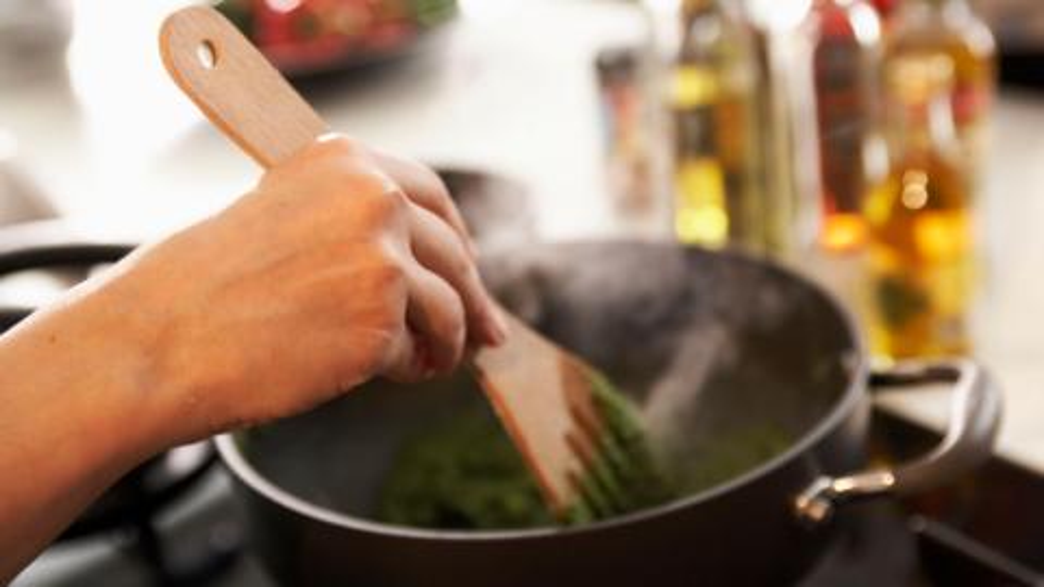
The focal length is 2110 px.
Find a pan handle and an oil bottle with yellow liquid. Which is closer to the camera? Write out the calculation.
Pan handle: pixel (934, 464), depth ≈ 85.9 cm
Oil bottle with yellow liquid: pixel (921, 220), depth ≈ 113.5 cm
Comparison: 85.9 < 113.5
Closer to the camera: pan handle
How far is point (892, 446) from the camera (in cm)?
109.8
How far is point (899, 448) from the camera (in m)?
1.094
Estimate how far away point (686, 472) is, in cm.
104.2
